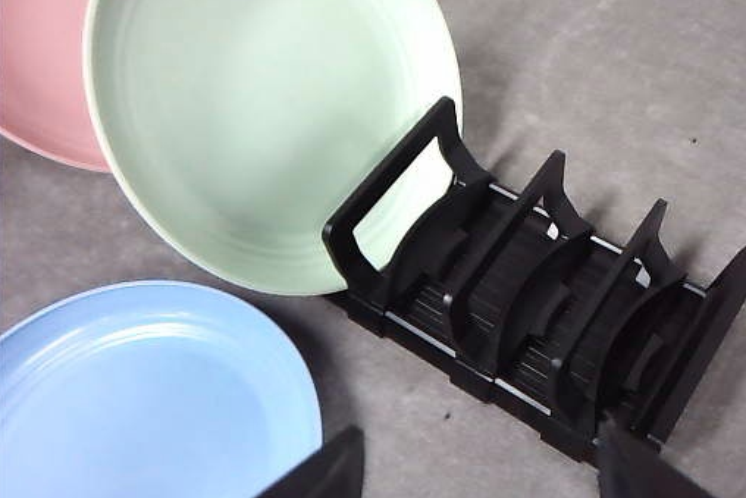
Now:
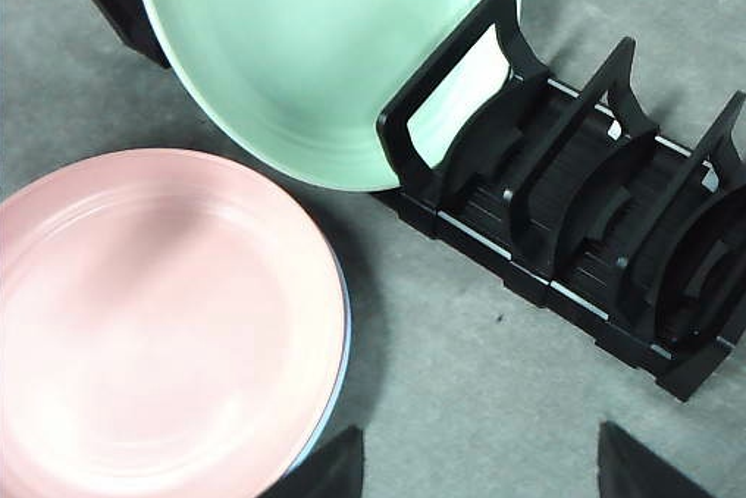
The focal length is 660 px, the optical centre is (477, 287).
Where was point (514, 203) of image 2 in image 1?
[454, 307]
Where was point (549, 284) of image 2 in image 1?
[493, 381]
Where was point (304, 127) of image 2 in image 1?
[253, 235]
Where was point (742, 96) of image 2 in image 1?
[663, 203]
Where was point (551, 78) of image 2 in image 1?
[492, 183]
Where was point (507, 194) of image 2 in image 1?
[447, 299]
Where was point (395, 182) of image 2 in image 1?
[343, 285]
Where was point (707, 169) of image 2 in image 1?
[639, 267]
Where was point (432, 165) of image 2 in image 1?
[379, 267]
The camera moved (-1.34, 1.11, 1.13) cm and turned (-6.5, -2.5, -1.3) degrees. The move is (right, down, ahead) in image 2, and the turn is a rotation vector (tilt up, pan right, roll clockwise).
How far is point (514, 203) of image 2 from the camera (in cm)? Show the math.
In image 1: (454, 307)
Lens distortion: small
Without the rotation = (454, 307) rotated by (6.5, 2.5, 1.3) degrees = (483, 232)
Disparity in x = 483 − 514 = -31 px
Pixels from centre = 483 − 477 = 6 px
Depth = (focal length × move right − pixels from centre × move ahead) / disparity = (660 × (-1.34) − 6 × 1.13) / (-31) = (-884.4 − 6.78) / (-31) = -891.18 / (-31) = 28.7 cm
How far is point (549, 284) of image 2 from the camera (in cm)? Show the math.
In image 1: (493, 381)
Lens distortion: small
Without the rotation = (493, 381) rotated by (6.5, 2.5, 1.3) degrees = (520, 306)
Disparity in x = 520 − 549 = -29 px
Pixels from centre = 520 − 477 = 43 px
Depth = (focal length × move right − pixels from centre × move ahead) / disparity = (660 × (-1.34) − 43 × 1.13) / (-29) = (-884.4 − 48.59) / (-29) = -932.99 / (-29) = 32.2 cm
